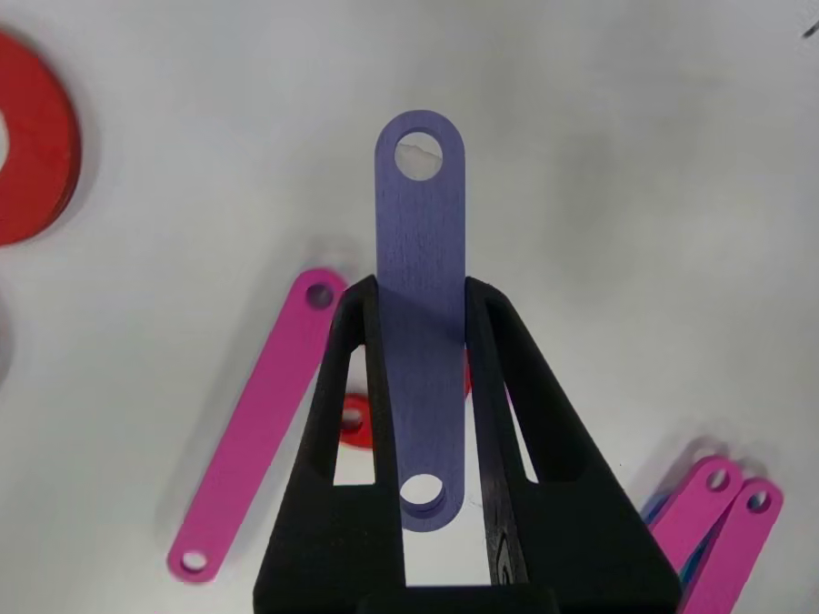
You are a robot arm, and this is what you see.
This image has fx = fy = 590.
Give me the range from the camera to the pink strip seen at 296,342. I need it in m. 0.203 m from the camera.
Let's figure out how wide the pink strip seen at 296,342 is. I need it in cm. Something like 1.9 cm.
